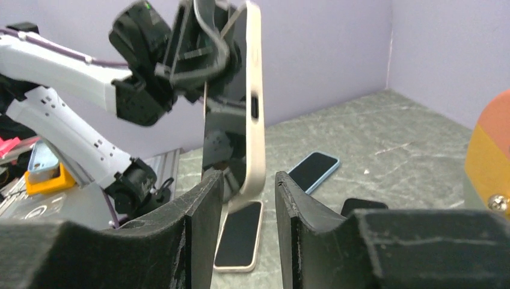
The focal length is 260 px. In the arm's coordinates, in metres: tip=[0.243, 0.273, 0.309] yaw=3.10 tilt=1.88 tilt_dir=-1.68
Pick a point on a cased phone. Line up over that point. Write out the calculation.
Cased phone: pixel (243, 114)
Spot straight below the gripper: (249, 176)
Gap right in the image ≈ 0.001 m
Gap up in the image ≈ 0.027 m
Image right, in the arm's axes = (cos(yaw), sin(yaw)) = (cos(3.10), sin(3.10)) = (-0.999, 0.042)
Image up, in the arm's axes = (-sin(yaw), cos(yaw)) = (-0.042, -0.999)
Move = gap right * image right + gap up * image up = 0.001 * (-0.999, 0.042) + 0.027 * (-0.042, -0.999) = (-0.002, -0.027) m
Target = tip + move = (0.243, 0.273) + (-0.002, -0.027) = (0.241, 0.246) m
Length of the move = sqrt((-0.002)^2 + (-0.027)^2) = 0.027 m
Lined up before moving (within 0.02 m)? 0.027 >= 0.02, so no
